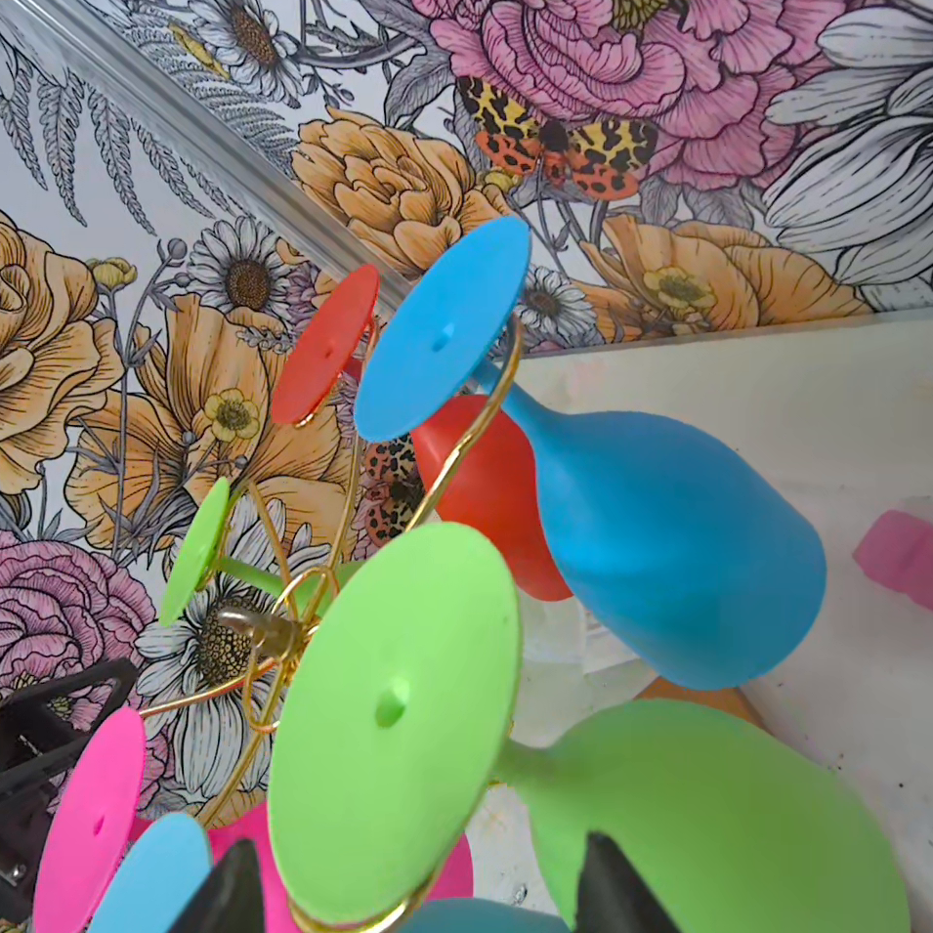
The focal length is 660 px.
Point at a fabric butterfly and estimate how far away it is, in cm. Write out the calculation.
Pixel: (596, 158)
Endpoints: (478, 124), (645, 167)
Apparent span = √((645 - 478)² + (167 - 124)²) = 172 px
True span ≈ 13.8 cm
Depth = focal length · true span / apparent span = 660 · 13.8 / 172 = 53.0 cm
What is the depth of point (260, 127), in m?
0.693
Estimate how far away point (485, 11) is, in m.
0.438
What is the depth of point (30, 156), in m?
0.655
